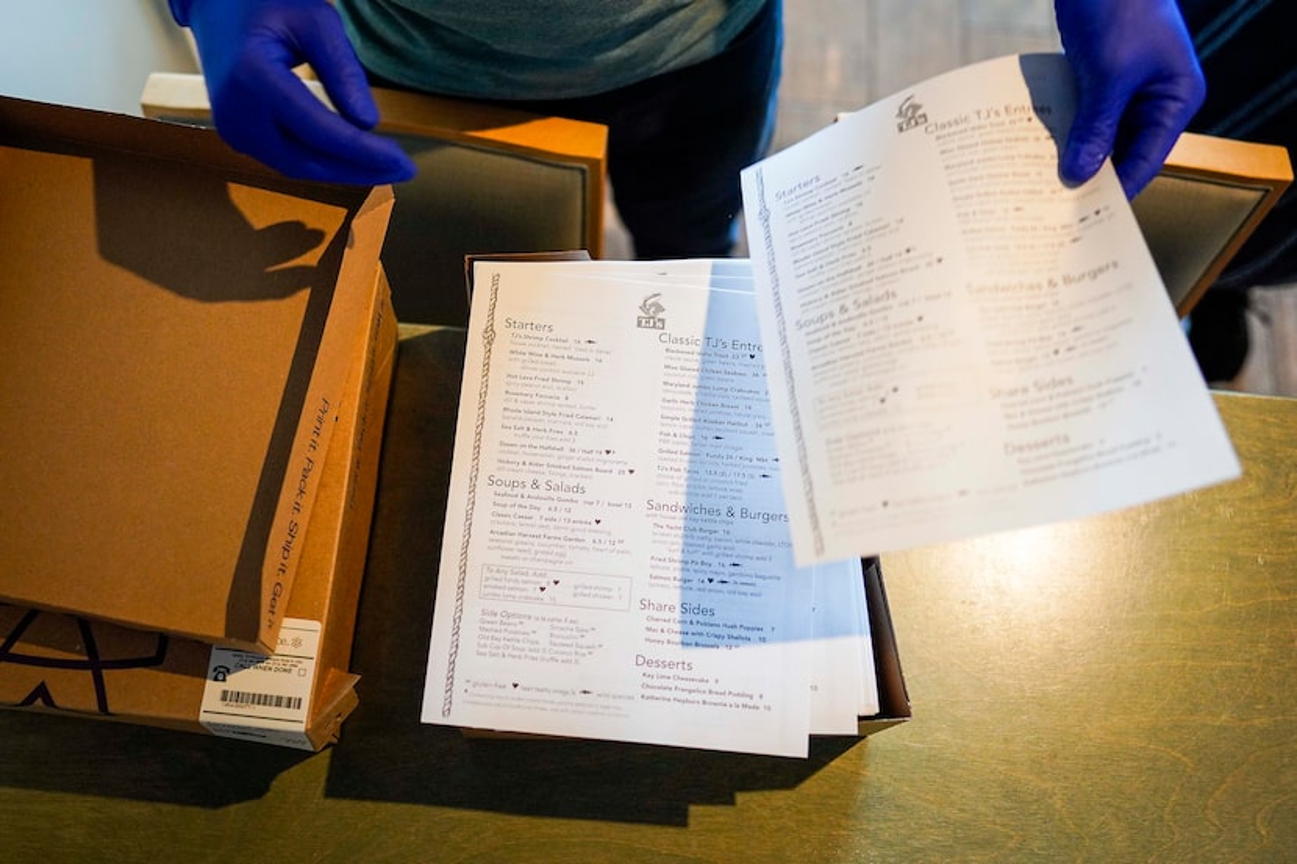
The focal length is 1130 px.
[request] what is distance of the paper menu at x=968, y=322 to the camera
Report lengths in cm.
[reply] 61.8 cm
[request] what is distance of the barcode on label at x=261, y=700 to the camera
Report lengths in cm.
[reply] 67.4 cm
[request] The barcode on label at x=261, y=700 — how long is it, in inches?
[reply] 1.9 in
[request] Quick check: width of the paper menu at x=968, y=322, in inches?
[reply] 8.8 in
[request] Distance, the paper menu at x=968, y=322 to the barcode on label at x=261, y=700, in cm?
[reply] 46.4 cm
